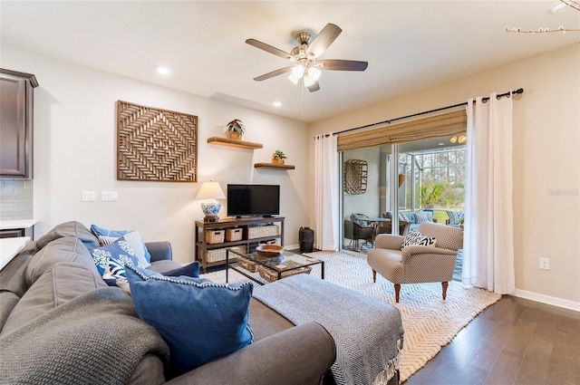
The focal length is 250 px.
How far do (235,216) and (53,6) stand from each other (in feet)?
10.1

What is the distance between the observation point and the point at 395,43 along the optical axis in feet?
8.39

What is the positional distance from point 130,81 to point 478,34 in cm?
405

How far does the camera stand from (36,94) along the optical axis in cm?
282

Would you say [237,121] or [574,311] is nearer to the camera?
[574,311]

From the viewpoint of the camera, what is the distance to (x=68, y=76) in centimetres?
298

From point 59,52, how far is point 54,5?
0.93 m

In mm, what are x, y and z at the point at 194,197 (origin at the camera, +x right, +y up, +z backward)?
(-1490, -85, -3945)

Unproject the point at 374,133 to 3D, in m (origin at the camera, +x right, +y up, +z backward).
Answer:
(1.43, 0.99, -4.27)

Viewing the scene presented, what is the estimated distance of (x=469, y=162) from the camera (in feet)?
10.4

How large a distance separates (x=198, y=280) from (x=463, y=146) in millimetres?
3862

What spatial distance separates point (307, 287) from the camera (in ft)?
5.87

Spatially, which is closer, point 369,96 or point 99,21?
point 99,21

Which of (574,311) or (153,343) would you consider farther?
(574,311)

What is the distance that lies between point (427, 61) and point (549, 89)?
1290 millimetres

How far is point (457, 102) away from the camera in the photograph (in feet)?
11.1

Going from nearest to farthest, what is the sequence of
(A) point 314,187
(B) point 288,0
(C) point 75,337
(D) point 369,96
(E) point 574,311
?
(C) point 75,337, (B) point 288,0, (E) point 574,311, (D) point 369,96, (A) point 314,187

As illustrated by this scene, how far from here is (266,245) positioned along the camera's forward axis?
3.00 metres

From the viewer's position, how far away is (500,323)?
228 cm

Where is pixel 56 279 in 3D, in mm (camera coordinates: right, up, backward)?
(-877, -327, -952)

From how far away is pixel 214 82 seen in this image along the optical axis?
3.50m

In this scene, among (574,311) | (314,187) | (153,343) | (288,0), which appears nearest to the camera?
(153,343)

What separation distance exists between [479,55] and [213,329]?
365cm
